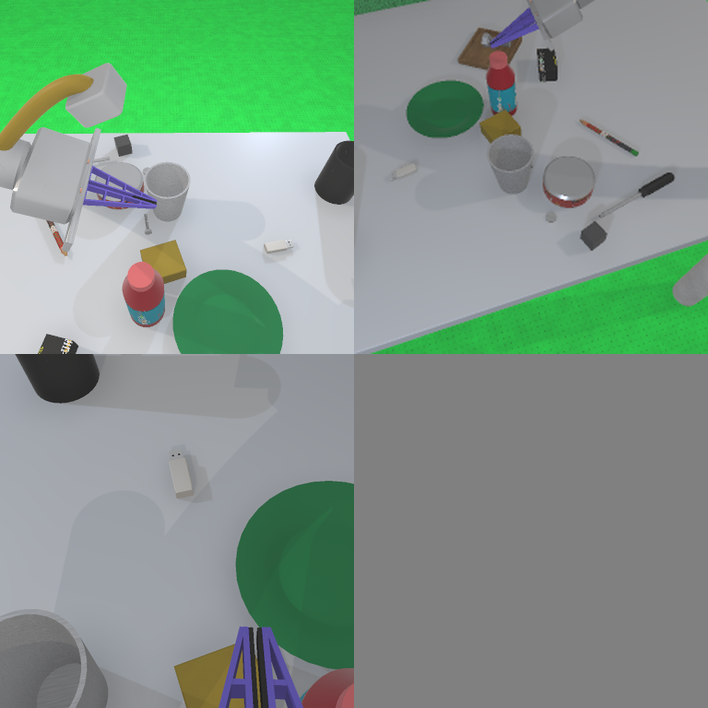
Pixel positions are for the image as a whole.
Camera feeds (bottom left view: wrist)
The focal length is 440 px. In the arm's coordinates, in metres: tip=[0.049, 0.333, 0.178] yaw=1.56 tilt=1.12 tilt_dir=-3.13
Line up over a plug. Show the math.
Plug: pixel (180, 474)
Spot straight below the gripper: (244, 702)
Gap right in the image ≈ -0.051 m
Gap up in the image ≈ 0.181 m
Image right, in the arm's axes = (cos(yaw), sin(yaw)) = (cos(1.56), sin(1.56)) = (0.011, 1.000)
Image up, in the arm's axes = (-sin(yaw), cos(yaw)) = (-1.000, 0.011)
Move = gap right × image right + gap up × image up = -0.051 × (0.011, 1.000) + 0.181 × (-1.000, 0.011) = (-0.182, -0.049) m
Goal = tip + move = (0.049, 0.333) + (-0.182, -0.049) = (-0.133, 0.284) m
Length of the move = √((-0.182)² + (-0.049)²) = 0.188 m
Lined up to begin with (within 0.02 m)? 0.188 ≥ 0.02, so no
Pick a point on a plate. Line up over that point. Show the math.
Plate: pixel (340, 575)
Spot straight below the gripper: (244, 702)
Gap right in the image ≈ 0.073 m
Gap up in the image ≈ 0.093 m
Image right, in the arm's axes = (cos(yaw), sin(yaw)) = (cos(1.56), sin(1.56)) = (0.011, 1.000)
Image up, in the arm's axes = (-sin(yaw), cos(yaw)) = (-1.000, 0.011)
Move = gap right × image right + gap up × image up = 0.073 × (0.011, 1.000) + 0.093 × (-1.000, 0.011) = (-0.092, 0.074) m
Goal = tip + move = (0.049, 0.333) + (-0.092, 0.074) = (-0.043, 0.407) m
Length of the move = √((-0.092)² + 0.074²) = 0.118 m
Lined up to begin with (within 0.02 m)? 0.118 ≥ 0.02, so no
